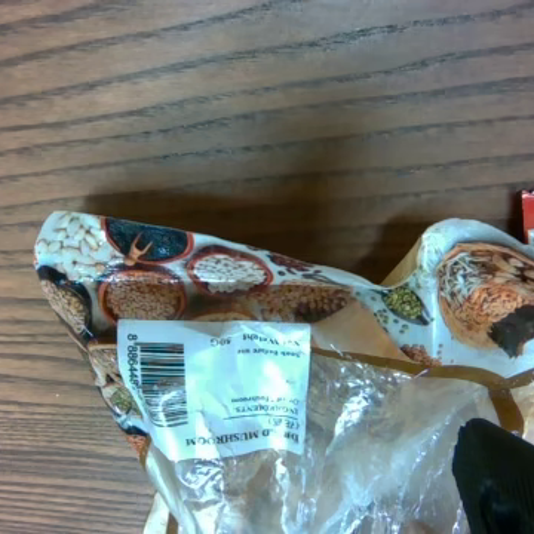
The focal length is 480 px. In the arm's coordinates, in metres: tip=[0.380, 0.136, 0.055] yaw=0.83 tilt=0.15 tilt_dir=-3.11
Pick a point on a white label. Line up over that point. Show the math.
White label: at (200, 387)
Going straight down, the gripper lands at: (238, 371)
Error right in the picture ≈ -0.009 m
Error up in the picture ≈ -0.005 m
Picture right, in the arm's axes = (cos(yaw), sin(yaw)) = (cos(0.83), sin(0.83)) = (0.675, 0.738)
Picture up, in the arm's axes = (-sin(yaw), cos(yaw)) = (-0.738, 0.675)
Move = error right × picture right + error up × picture up = -0.009 × (0.675, 0.738) + (-0.005) × (-0.738, 0.675) = (-0.002, -0.010) m
Goal = tip + move = (0.380, 0.136) + (-0.002, -0.010) = (0.378, 0.126) m
Distance to move = √((-0.002)² + (-0.010)²) = 0.010 m
Lined up already (within 0.02 m)? 0.010 < 0.02, so yes
